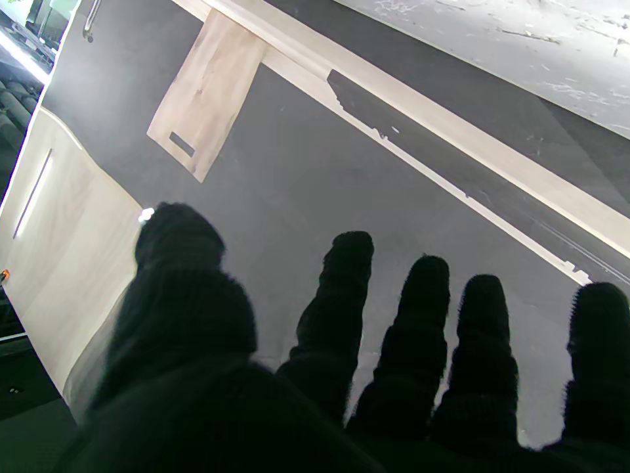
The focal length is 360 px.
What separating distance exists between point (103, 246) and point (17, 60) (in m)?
2.580

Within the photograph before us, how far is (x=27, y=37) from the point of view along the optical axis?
2.694 meters

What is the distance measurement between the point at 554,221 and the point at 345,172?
31.1 centimetres

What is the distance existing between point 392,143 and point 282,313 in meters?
0.335

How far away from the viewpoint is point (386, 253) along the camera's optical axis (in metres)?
0.547

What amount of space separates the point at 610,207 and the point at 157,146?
2.646ft

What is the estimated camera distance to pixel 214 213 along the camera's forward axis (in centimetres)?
71.0

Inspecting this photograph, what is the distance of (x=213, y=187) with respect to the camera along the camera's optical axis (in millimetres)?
713

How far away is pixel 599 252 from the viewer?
1.298ft

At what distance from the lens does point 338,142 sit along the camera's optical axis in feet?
1.937

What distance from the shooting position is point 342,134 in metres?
0.587

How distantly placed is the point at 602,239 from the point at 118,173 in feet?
2.986

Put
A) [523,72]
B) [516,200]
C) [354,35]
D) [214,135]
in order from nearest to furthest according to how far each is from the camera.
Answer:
[523,72]
[516,200]
[354,35]
[214,135]

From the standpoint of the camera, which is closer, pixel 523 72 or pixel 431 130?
pixel 523 72

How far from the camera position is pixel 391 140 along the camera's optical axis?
1.776 ft

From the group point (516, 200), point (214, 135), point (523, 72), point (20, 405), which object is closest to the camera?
point (523, 72)

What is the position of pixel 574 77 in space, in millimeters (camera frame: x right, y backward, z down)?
(250, -317, -153)

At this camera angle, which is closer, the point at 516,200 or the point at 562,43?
the point at 562,43

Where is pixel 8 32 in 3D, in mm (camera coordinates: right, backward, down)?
(-2007, -2522, -1336)

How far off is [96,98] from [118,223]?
0.354m

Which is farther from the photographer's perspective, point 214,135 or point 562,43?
point 214,135

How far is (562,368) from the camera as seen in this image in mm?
422

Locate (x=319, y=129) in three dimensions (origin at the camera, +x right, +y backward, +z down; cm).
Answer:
(1.0, -60.9, -18.3)
